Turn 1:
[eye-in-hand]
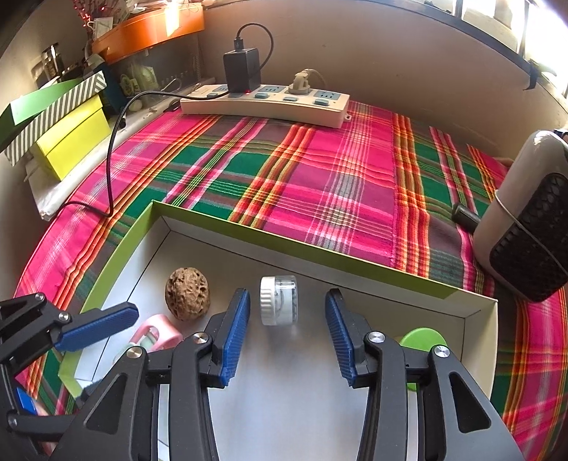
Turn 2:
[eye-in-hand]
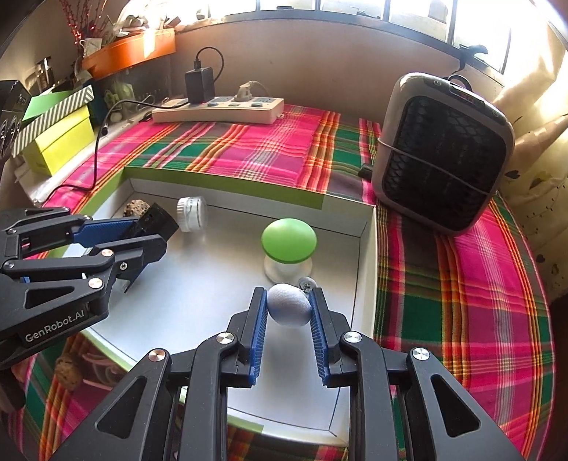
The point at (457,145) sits 12.4 cm from the camera.
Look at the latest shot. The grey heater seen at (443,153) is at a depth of 13.5 cm.
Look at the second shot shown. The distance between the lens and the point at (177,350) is 11.3 cm.
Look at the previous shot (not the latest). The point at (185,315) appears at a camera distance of 10.9 cm.
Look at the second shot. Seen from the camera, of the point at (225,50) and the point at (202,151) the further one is the point at (225,50).
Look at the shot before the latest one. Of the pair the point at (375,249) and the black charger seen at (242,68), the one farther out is the black charger seen at (242,68).
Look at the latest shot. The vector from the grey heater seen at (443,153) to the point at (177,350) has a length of 23.1 cm.
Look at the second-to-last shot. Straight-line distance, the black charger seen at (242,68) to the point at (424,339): 34.1 cm.
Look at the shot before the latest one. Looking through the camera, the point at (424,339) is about 8.6 cm away.
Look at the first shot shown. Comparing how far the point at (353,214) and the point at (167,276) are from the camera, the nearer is the point at (167,276).
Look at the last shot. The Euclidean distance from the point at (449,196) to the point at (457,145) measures 4.4 cm.
